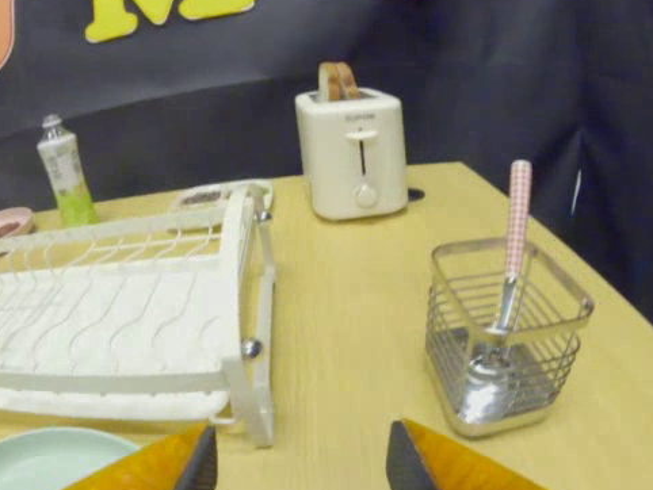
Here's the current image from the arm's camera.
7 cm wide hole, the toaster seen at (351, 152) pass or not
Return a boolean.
False
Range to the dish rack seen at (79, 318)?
38.2 cm
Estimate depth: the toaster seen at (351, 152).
50.1 cm
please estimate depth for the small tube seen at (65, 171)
58.1 cm
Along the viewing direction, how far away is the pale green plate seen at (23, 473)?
21.5 cm
